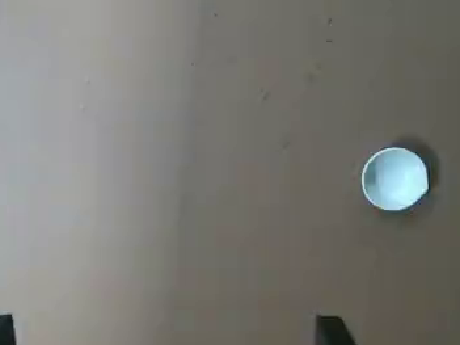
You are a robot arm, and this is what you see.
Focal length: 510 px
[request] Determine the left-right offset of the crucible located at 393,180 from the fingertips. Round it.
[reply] 21 cm to the right
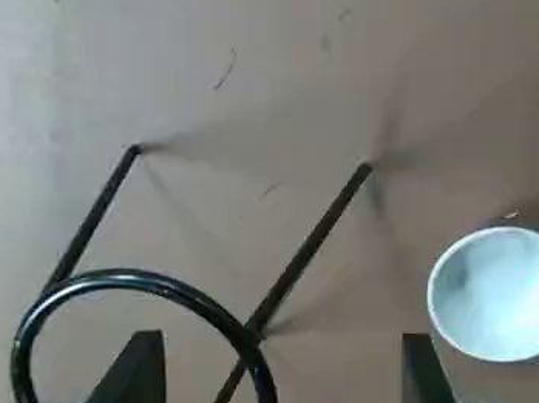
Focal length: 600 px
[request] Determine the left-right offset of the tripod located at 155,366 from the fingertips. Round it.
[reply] 3 cm to the left
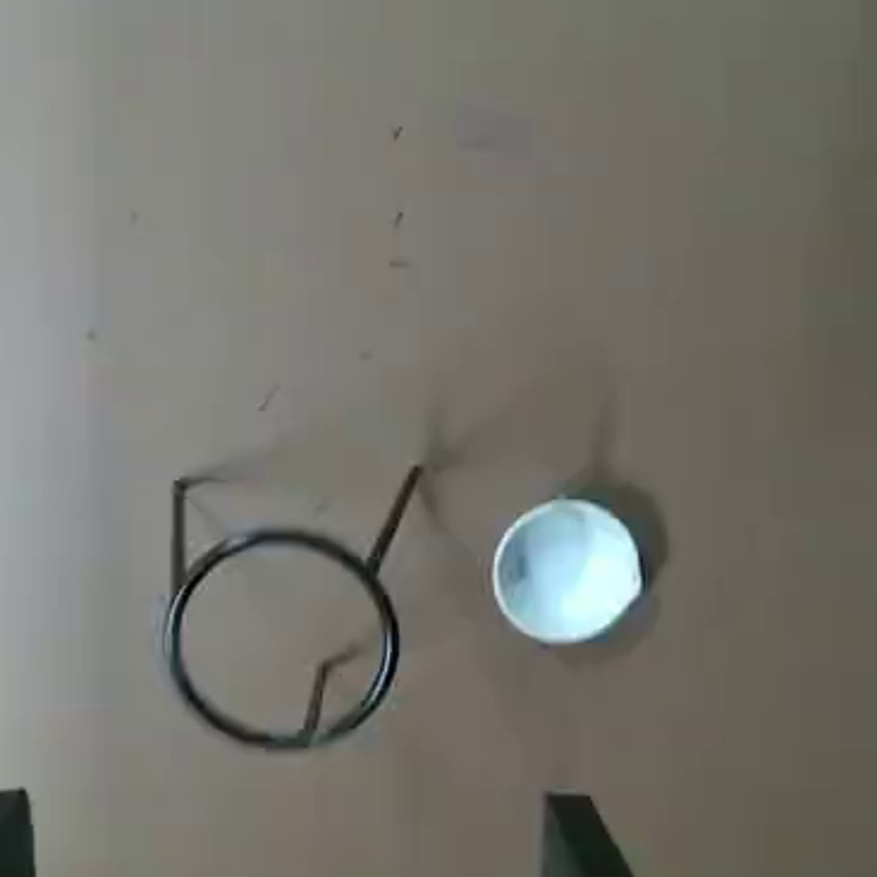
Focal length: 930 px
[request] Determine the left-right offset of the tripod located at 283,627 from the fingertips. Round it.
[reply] 2 cm to the left
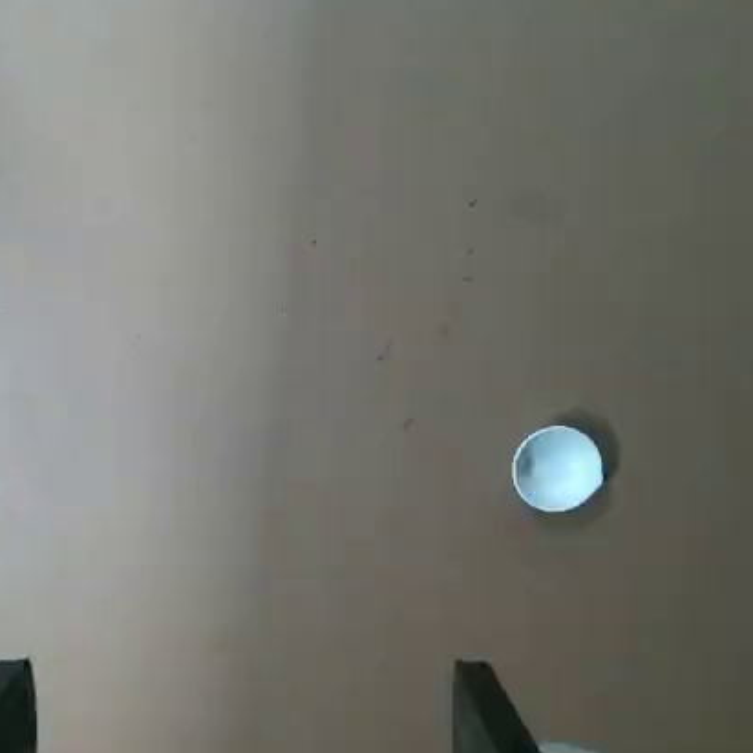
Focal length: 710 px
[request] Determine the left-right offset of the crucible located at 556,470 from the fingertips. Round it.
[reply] 21 cm to the right
